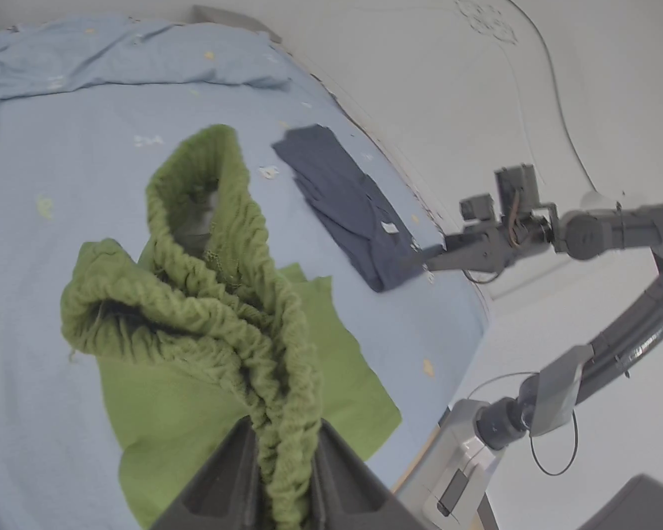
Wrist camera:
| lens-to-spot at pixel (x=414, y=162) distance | 33.3 inches. |
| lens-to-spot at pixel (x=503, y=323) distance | 28.3 inches. |
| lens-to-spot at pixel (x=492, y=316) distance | 29.2 inches. |
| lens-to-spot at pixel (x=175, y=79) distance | 18.2 inches. |
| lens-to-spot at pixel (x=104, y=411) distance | 6.4 inches. |
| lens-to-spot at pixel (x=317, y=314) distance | 14.2 inches. |
